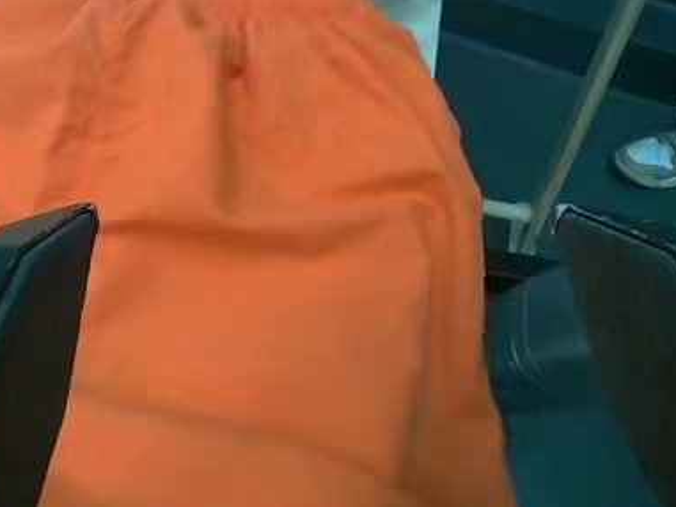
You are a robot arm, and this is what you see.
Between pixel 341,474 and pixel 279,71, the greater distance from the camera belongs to pixel 279,71.
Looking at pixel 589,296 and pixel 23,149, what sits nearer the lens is pixel 589,296.
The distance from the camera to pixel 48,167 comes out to 0.267 metres.
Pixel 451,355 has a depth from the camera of 0.264 metres.
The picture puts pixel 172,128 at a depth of 0.282 metres.
